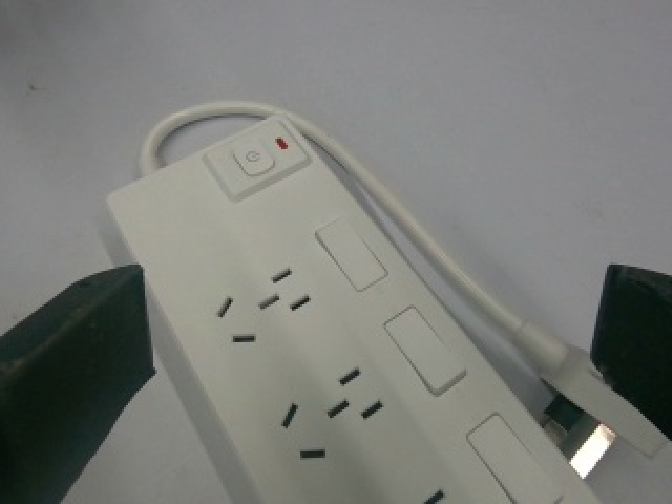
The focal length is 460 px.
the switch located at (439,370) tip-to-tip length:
2.8 cm.
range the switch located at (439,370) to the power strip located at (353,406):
3.0 cm.
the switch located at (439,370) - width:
1.2 cm.
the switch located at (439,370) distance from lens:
14.9 cm.
